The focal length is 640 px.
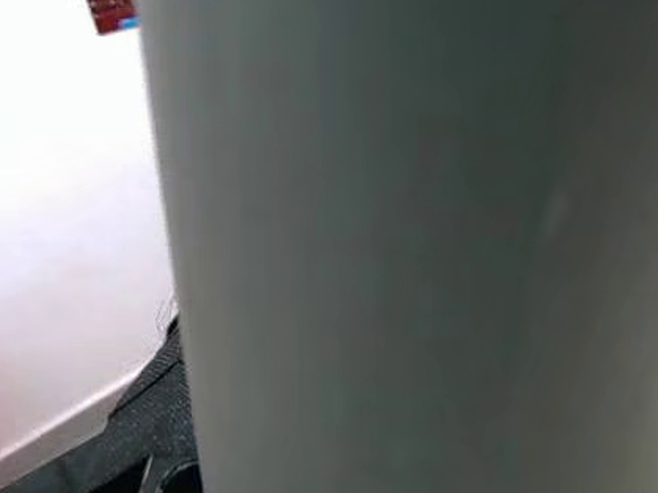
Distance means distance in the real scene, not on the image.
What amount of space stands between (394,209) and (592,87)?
0.016 m

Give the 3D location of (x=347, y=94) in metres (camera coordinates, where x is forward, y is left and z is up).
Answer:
(0.044, -0.001, 0.011)

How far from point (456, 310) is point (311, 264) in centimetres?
1.2

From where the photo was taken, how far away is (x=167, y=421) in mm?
72

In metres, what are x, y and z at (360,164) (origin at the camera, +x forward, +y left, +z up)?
(0.046, -0.002, 0.006)

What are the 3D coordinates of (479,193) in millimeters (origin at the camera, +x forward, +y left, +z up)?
(45, -11, 4)

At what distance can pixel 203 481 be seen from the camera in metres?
0.067

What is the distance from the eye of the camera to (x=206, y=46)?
0.047 meters

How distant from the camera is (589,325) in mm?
50

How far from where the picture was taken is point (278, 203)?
4.9 cm

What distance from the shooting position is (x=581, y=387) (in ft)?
0.173

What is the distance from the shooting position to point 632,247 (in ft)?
0.155

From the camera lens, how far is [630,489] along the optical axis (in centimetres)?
6.0

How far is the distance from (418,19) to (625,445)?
4.2 cm

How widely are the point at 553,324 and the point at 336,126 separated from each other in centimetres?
2.3

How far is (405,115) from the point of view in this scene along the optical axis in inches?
1.71
